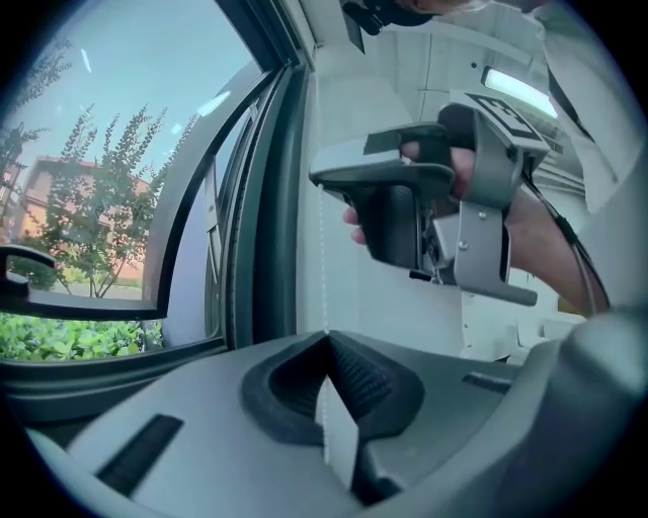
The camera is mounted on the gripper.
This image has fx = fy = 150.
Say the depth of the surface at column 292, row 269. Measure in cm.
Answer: 21.2 cm
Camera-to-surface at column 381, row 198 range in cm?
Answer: 13.1 cm
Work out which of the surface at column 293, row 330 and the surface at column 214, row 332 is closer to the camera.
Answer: the surface at column 214, row 332
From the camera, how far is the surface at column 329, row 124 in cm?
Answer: 26.5 cm
